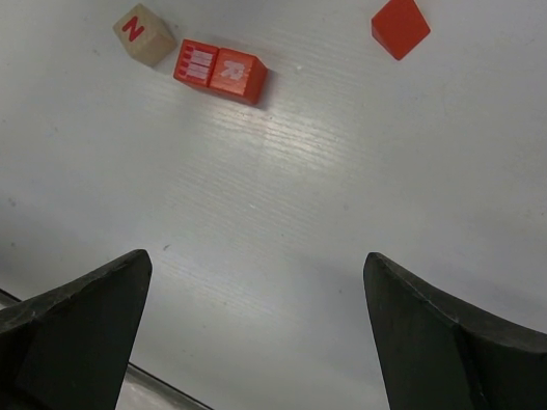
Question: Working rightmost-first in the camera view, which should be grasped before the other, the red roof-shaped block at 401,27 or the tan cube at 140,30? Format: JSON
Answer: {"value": "the red roof-shaped block"}

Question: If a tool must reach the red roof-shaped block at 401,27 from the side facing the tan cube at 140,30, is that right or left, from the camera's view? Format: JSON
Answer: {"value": "left"}

